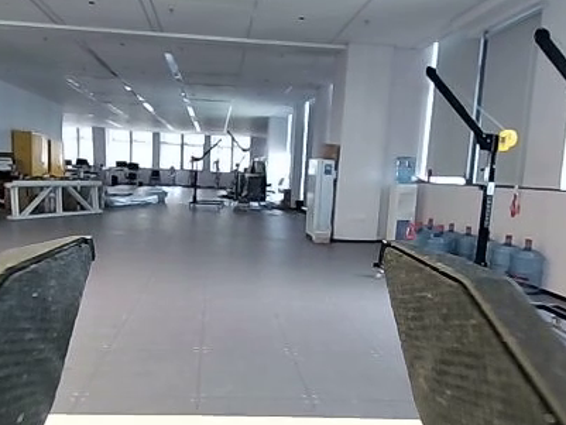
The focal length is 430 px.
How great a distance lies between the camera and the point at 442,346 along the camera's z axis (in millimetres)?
75

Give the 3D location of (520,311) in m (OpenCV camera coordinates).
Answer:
(0.034, 0.014, 0.066)

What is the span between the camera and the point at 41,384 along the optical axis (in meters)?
0.073

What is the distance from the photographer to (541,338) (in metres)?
0.062

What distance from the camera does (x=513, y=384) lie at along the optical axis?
59mm

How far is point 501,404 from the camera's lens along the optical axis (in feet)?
0.199

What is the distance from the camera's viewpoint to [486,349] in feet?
0.210

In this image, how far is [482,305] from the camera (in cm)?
6.6

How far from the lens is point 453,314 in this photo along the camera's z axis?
0.236 ft

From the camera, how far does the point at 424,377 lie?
0.267 ft

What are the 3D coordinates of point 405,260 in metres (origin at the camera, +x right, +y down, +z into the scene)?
(0.025, 0.010, 0.089)
